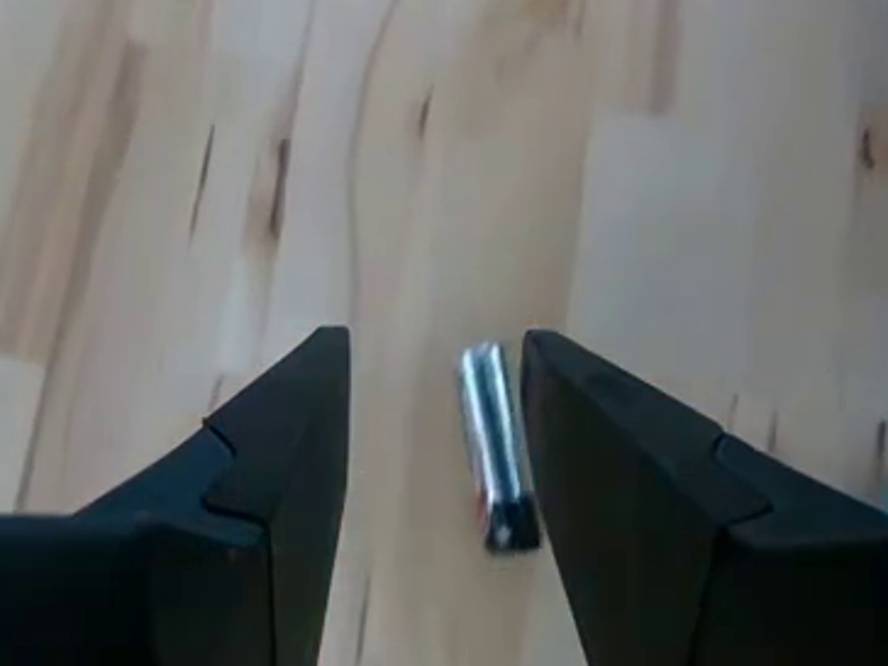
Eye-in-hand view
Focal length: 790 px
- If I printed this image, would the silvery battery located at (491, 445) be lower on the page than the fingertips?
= yes
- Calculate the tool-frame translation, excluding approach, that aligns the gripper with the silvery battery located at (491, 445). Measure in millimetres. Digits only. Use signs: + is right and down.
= +19, +59
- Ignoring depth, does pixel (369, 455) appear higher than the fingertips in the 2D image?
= no
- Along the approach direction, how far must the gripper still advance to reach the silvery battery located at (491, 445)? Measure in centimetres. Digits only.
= 6.9
